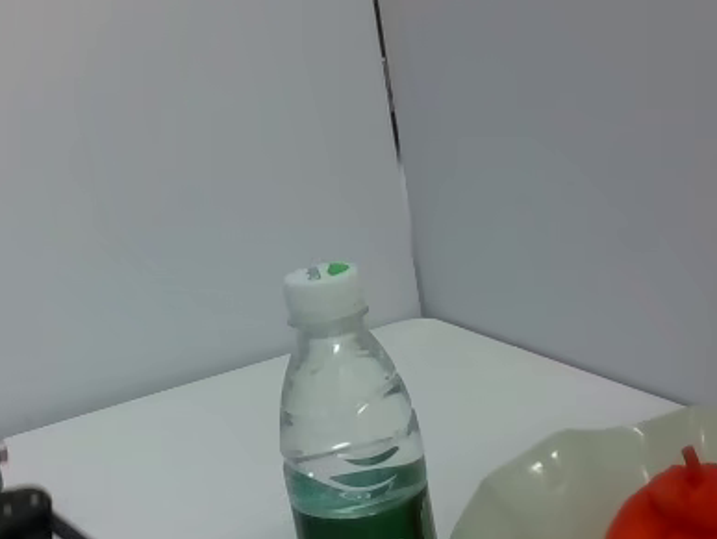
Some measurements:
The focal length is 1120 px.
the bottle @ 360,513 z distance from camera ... 17.6 inches
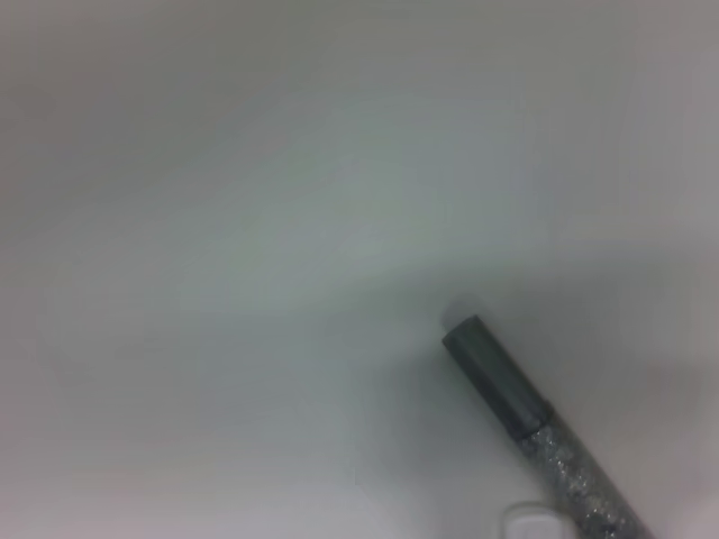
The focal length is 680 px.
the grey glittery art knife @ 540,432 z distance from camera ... 6.8 inches
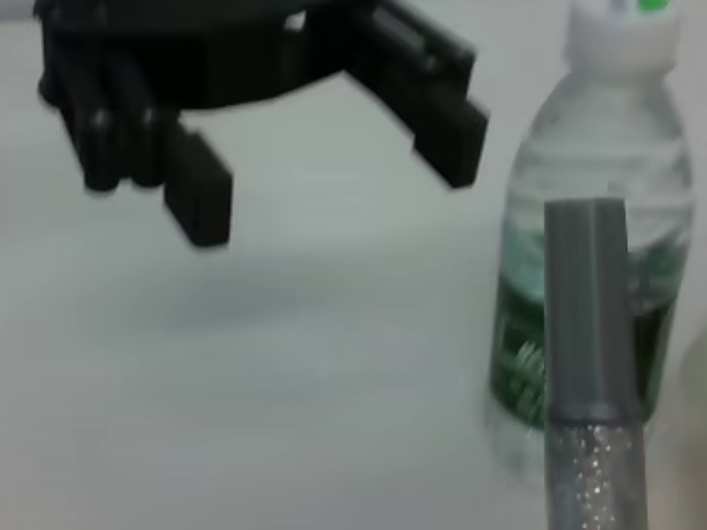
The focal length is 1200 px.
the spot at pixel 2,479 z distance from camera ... 16.9 inches
